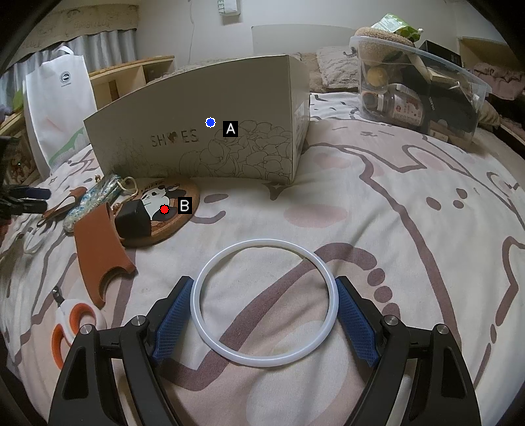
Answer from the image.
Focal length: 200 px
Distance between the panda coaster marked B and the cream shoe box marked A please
8.8 cm
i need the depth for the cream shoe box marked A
15.8 cm
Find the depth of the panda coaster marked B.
16.3 cm
